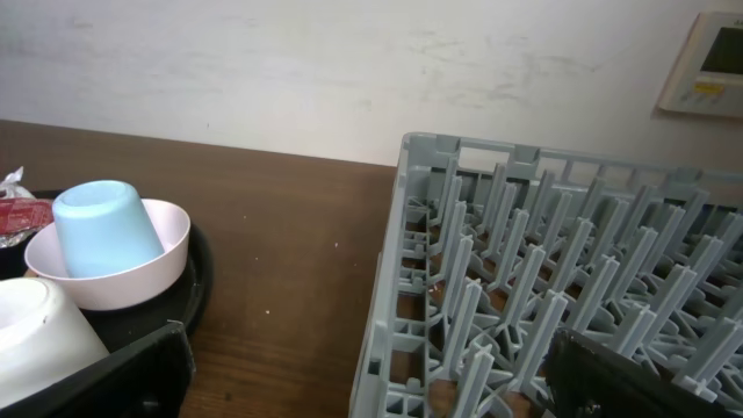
**Question:** tool tip to the light blue cup, distance please
Options: 13 cm | 27 cm | 19 cm | 39 cm
**Answer:** 27 cm

**Question:** tcp to the white bowl @ [117, 290] along the approach axis, how far
Options: 110 cm | 57 cm | 15 cm | 30 cm
**Answer:** 15 cm

**Question:** Estimate how far the white bowl @ [117, 290] sits to the left or right of the gripper tips.
Options: left: 19 cm | right: 19 cm
**Answer:** left: 19 cm

